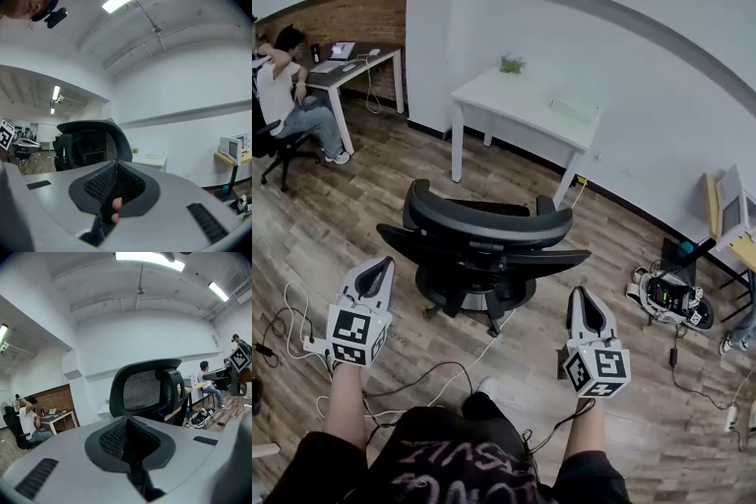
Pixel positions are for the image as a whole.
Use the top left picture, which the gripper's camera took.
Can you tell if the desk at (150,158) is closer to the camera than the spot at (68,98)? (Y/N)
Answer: Y
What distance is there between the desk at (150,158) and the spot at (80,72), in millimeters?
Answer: Somewhere around 2264 millimeters.
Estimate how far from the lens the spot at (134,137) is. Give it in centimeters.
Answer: The spot at (134,137) sits about 177.2 centimeters away.
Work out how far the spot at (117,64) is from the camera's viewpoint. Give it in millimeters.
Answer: Looks like 1767 millimeters.
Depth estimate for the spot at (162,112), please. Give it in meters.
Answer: It's 1.307 meters away.
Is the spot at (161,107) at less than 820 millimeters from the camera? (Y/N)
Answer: N
